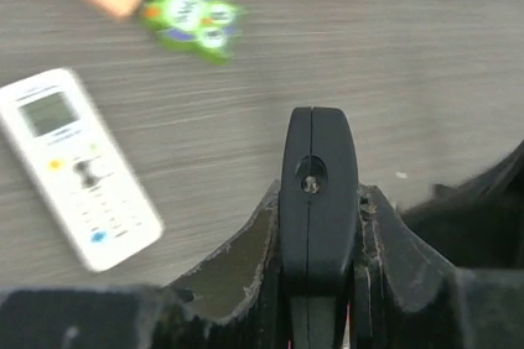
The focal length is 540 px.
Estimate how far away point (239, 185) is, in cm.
40.9
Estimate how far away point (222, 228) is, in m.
0.392
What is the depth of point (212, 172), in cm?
40.1
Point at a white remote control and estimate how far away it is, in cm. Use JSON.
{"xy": [73, 168], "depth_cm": 33.4}
